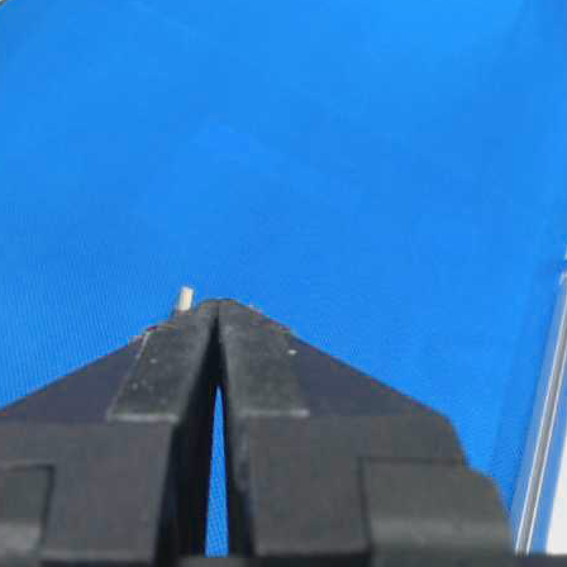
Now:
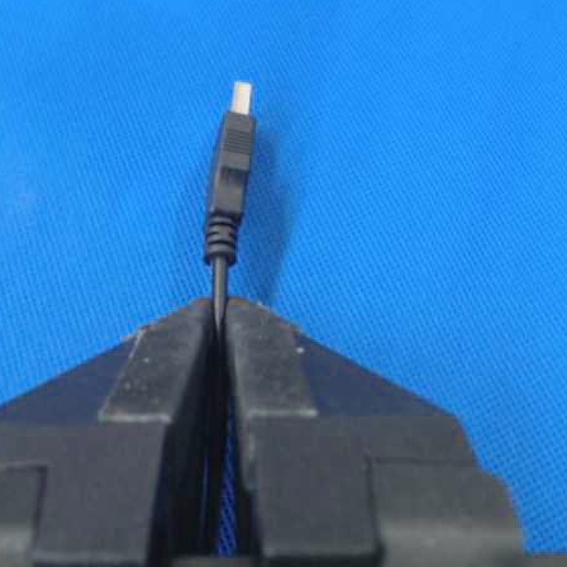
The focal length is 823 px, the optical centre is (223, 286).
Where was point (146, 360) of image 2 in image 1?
on the gripper
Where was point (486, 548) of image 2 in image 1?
on the gripper
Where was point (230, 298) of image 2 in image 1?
moved
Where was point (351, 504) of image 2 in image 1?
on the gripper
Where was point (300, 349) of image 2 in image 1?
on the gripper
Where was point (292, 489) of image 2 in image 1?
on the gripper
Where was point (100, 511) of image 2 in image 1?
on the gripper
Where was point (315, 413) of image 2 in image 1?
on the gripper
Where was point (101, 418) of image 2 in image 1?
on the gripper
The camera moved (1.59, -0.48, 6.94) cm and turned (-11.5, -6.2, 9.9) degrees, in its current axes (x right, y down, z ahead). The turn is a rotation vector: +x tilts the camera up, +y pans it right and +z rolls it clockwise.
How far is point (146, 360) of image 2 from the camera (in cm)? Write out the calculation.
In image 1: it moves with the camera, so can't triangulate
Depth ≈ 11.8 cm
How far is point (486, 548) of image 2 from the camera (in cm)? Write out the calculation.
In image 1: it moves with the camera, so can't triangulate
Depth ≈ 7.7 cm
